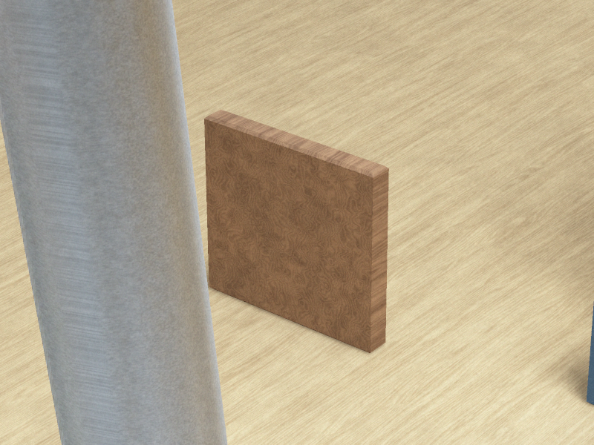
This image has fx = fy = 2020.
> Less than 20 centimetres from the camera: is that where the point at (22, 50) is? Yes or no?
no
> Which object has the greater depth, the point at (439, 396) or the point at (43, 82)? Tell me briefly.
Probably the point at (439, 396).
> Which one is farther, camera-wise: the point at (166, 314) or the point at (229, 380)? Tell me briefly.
The farther one is the point at (229, 380).
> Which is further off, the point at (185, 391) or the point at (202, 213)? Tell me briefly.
That would be the point at (202, 213).
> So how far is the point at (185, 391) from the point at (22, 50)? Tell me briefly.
~13.5 centimetres
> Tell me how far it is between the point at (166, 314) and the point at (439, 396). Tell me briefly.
Approximately 182.3 centimetres.
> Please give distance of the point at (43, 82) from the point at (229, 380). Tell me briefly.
190.2 centimetres
